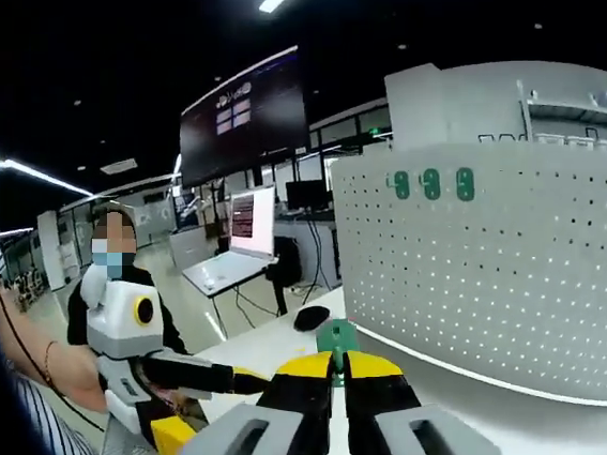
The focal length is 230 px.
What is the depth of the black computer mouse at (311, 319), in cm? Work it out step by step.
Physical size ≈ 8.0 cm
Edges: (294, 319), (325, 319)
Size in pixels = 325 - 294 = 31 px
Distance = focal length * physical size / size in pixels = 230 * 8.0 / 31 = 59.4 cm
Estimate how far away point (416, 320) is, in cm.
37.3
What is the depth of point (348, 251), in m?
0.467
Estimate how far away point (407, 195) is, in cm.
33.1
